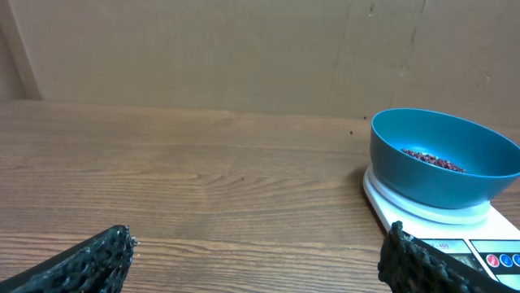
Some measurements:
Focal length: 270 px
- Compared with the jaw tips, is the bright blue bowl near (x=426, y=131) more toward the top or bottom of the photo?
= top
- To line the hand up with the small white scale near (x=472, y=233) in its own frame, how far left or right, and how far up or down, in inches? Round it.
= right 9, down 6
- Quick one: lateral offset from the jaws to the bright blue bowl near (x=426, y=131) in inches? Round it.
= right 10
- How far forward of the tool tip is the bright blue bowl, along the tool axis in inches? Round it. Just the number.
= 12
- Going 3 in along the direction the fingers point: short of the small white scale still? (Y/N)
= Y
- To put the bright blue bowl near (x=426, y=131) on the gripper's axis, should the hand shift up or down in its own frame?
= down
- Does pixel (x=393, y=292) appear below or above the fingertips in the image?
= below
